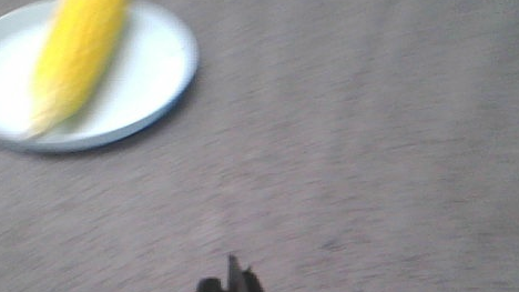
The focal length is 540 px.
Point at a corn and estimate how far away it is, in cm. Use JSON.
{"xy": [89, 19], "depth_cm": 43.4}
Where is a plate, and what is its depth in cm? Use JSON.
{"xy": [149, 74], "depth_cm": 46.0}
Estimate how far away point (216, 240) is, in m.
0.348
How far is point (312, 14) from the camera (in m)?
0.551
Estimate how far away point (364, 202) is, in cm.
37.7
